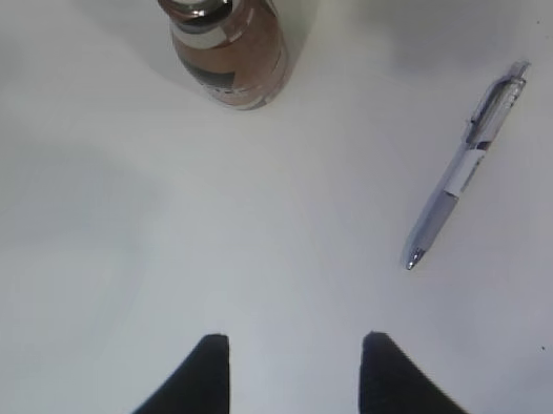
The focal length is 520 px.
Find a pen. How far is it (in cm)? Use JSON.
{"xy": [488, 120], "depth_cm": 32.9}
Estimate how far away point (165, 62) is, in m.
0.350
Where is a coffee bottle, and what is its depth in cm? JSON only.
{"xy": [228, 41], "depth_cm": 23.8}
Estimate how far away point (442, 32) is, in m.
0.335
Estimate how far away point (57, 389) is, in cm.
37.2
